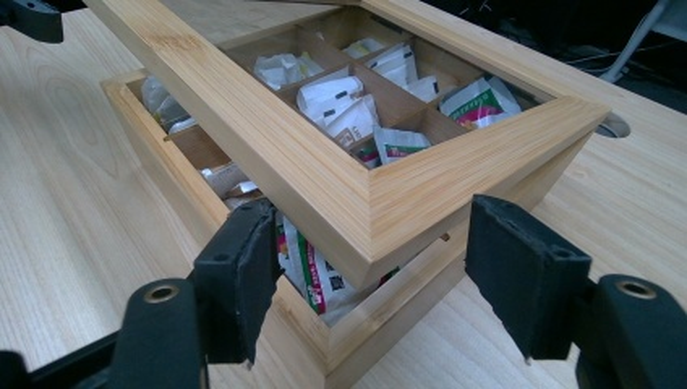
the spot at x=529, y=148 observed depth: 16.7 cm
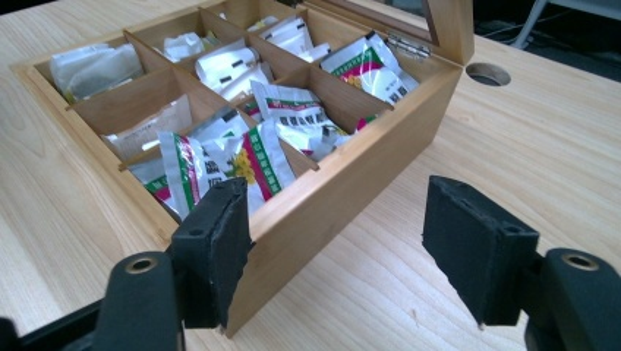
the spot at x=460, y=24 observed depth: 21.9 cm
